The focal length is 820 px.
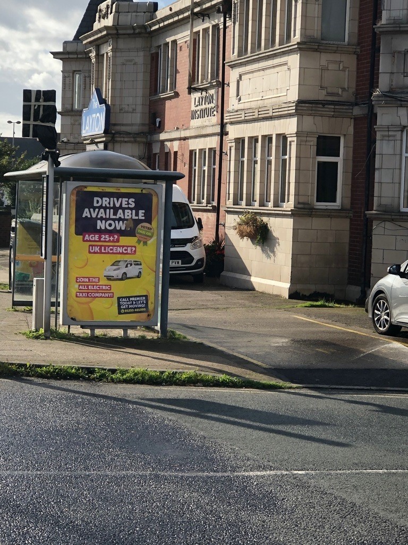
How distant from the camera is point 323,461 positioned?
6.26 metres

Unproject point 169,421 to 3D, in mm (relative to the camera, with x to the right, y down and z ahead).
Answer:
(-311, 1326, 7359)

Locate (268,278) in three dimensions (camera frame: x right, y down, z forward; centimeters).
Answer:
(155, 13, 1994)

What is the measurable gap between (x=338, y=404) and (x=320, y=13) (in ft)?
40.8

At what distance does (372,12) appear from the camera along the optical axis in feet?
59.8

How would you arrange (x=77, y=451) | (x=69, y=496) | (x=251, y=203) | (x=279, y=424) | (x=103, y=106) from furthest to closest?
(x=103, y=106) → (x=251, y=203) → (x=279, y=424) → (x=77, y=451) → (x=69, y=496)

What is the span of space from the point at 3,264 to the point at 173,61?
922 cm

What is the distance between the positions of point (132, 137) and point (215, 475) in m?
26.6

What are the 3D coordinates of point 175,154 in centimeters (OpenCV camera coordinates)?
(-103, -417, 2922)

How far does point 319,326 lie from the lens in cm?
1442

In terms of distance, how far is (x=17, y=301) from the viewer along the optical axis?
14977 mm

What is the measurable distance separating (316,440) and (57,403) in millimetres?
2572

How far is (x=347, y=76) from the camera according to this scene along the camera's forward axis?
739 inches

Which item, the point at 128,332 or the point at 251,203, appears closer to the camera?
the point at 128,332

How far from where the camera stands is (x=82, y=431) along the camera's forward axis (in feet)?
22.4

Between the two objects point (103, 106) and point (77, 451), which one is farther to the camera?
point (103, 106)

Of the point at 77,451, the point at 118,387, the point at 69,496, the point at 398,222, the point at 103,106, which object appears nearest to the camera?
the point at 69,496

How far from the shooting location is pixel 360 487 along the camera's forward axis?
563 cm

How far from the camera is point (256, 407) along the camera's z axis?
26.6 ft

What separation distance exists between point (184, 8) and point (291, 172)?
11.0 m

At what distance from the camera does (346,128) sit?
1886cm

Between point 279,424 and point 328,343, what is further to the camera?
point 328,343

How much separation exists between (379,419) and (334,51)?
12633 mm
